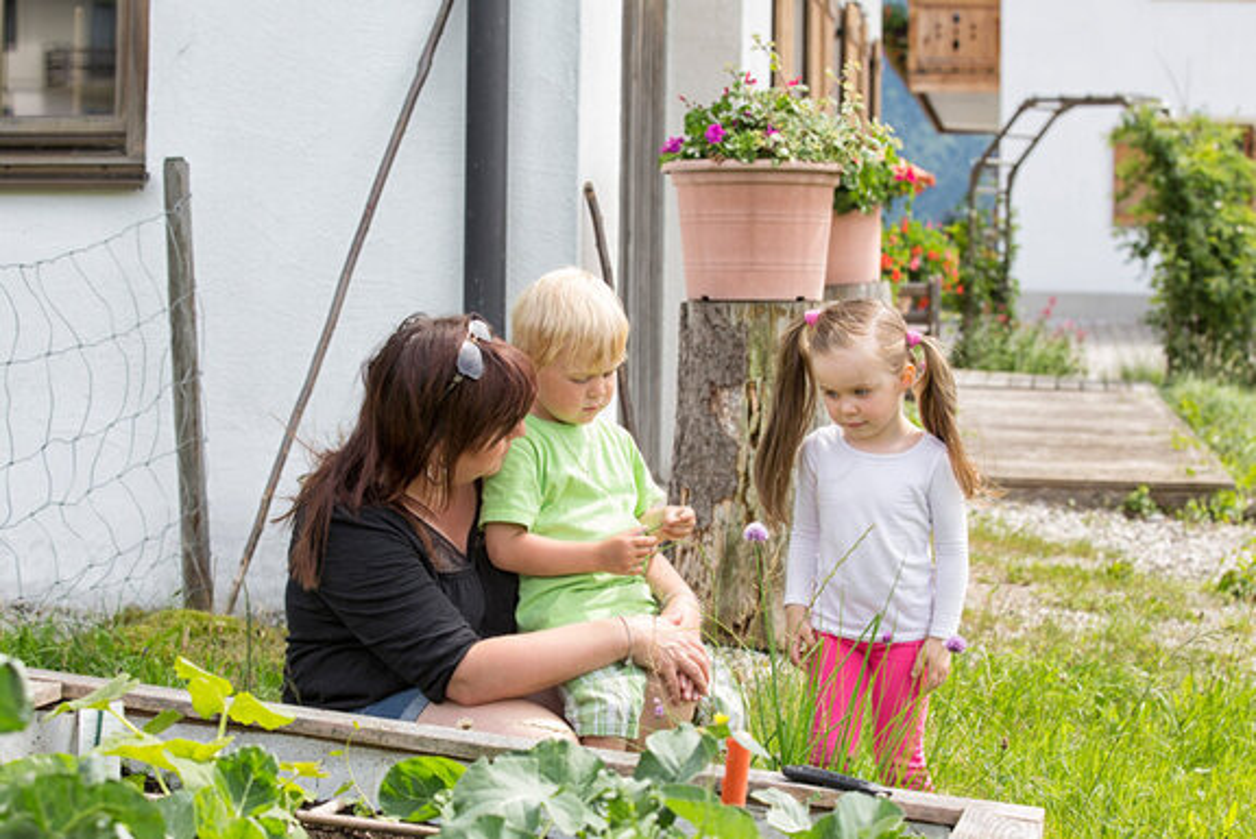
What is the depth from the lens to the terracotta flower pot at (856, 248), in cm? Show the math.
Opposite edges: (854, 210), (854, 285)
Actual size parallel to the image plane ~ 27.7 cm
Size in pixels = 285 - 210 = 75 px
Focal length ~ 1650 px
Distance from the camera = focal length * actual size / size in pixels = 1650 * 27.7 / 75 = 609.4 cm
